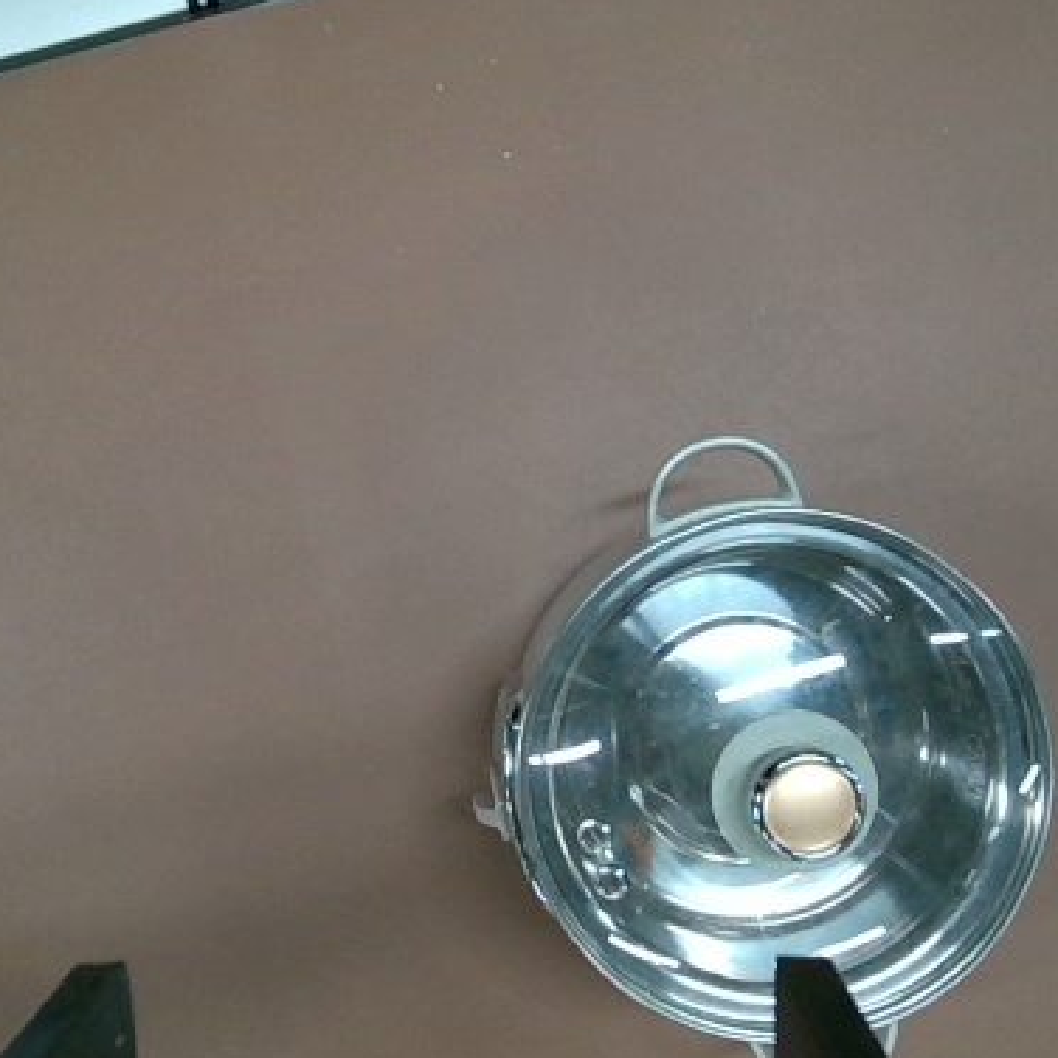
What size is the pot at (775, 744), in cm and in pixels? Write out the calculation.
Real size ~ 25.4 cm
Opposite edges: (546, 617), (1005, 923)
Size in the image = sqrt((1005 - 546)**2 + (923 - 617)**2) = 552 px
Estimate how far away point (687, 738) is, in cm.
57.2
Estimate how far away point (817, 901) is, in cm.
56.1
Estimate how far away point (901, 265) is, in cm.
60.7
